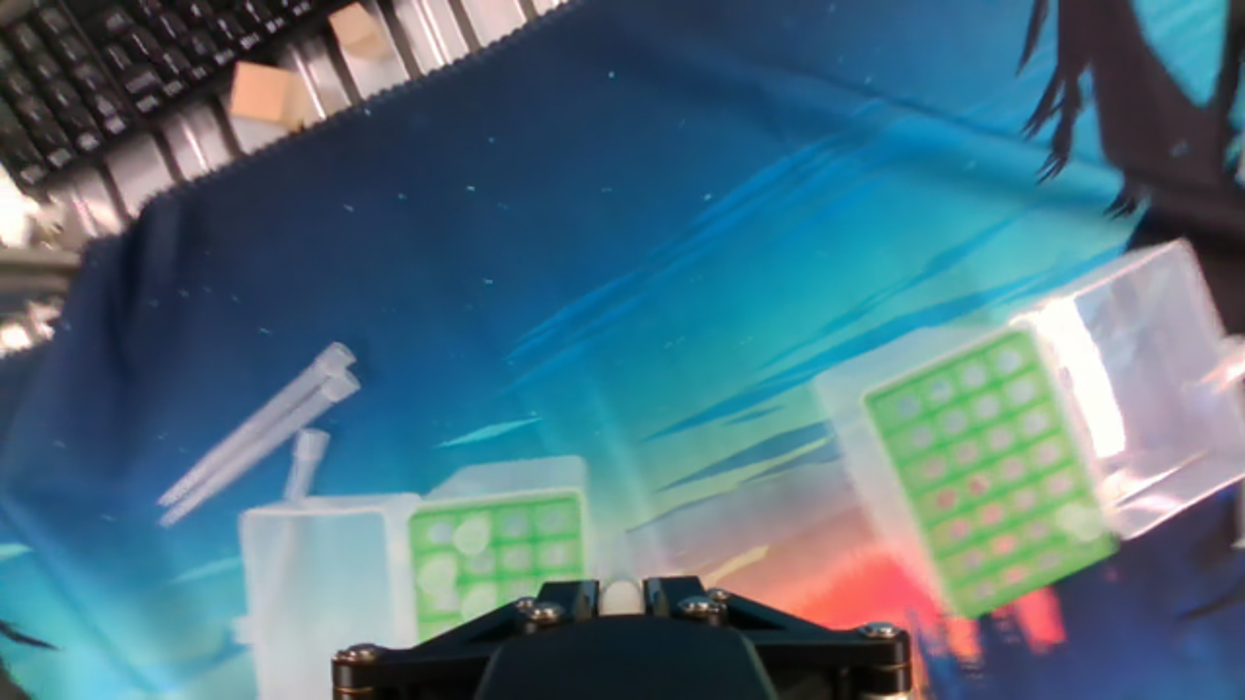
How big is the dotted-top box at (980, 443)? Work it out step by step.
Physical size ≈ 12.3 cm
Edges: (944, 358), (1041, 585)
Apparent size = √((1041 - 944)² + (585 - 358)²) = 247 px
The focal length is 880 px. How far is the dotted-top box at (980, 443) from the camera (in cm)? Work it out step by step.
Distance = focal length · physical size / apparent size = 880 · 12.3 / 247 = 43.8 cm
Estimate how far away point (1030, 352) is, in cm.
42.8
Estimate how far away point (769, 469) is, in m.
0.566
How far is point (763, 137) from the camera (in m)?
0.549
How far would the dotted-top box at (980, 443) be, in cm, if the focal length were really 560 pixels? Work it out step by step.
Distance = focal length · physical size / apparent size = 560 · 12.3 / 247 = 27.9 cm
